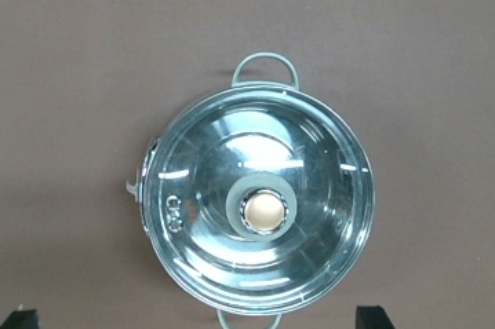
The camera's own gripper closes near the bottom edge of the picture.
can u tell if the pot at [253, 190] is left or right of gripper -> right
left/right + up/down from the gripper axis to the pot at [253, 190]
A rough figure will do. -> 3 cm to the right, then 5 cm down
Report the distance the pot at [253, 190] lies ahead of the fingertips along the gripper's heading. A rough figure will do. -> 35 cm
